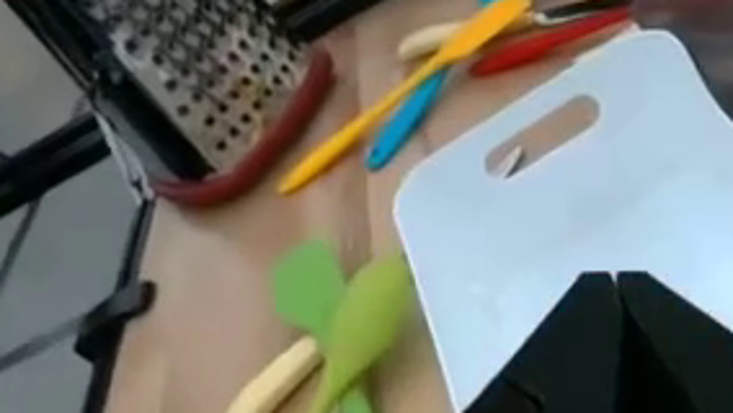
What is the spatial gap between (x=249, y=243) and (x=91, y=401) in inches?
5.05

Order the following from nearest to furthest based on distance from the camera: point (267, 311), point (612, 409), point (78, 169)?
1. point (612, 409)
2. point (267, 311)
3. point (78, 169)

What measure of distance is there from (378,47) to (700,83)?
35.8 cm

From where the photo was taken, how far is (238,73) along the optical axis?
59.6cm

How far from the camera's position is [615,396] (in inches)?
2.72

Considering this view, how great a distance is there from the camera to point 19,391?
245.7 cm

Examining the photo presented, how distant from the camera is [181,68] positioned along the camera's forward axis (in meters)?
0.57

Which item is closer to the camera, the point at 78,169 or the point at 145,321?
the point at 145,321

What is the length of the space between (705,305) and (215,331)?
11.71 inches

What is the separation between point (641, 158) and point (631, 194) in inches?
0.73

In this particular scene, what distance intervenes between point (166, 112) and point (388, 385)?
26.2 centimetres

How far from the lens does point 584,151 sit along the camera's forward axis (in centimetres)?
37.3

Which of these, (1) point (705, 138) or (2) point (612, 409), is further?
(1) point (705, 138)

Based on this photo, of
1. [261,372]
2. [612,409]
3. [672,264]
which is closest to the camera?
[612,409]

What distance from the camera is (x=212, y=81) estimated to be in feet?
1.92

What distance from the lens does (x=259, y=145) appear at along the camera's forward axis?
60.0 cm

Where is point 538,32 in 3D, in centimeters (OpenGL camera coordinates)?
(11.3, 11.5, -53.4)

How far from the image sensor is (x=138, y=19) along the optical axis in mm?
556

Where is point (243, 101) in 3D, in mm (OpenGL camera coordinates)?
(-81, 73, -598)

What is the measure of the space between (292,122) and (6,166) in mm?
367

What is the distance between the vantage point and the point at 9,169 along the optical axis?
849mm

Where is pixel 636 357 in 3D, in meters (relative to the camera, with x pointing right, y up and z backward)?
(0.027, -0.015, -0.082)

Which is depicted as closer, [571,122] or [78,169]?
[571,122]
